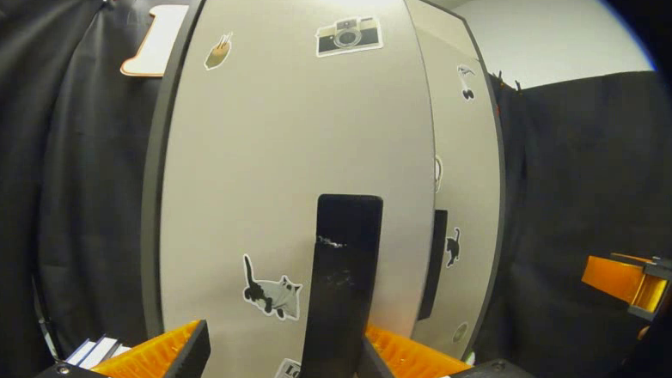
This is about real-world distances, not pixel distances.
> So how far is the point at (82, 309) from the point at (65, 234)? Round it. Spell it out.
eight inches
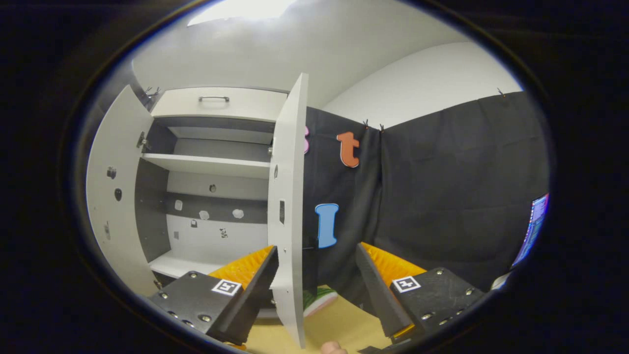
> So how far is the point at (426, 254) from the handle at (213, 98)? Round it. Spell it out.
fifty-four inches
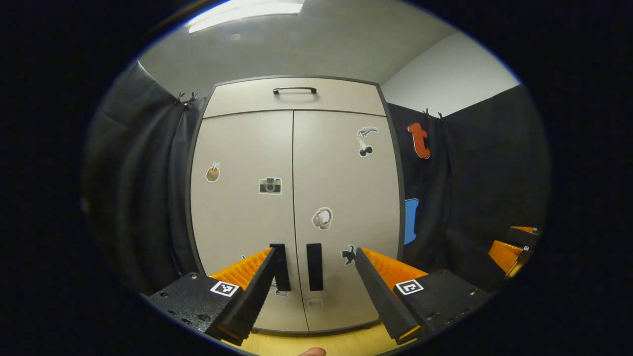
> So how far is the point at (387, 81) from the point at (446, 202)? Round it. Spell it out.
seventy-five inches
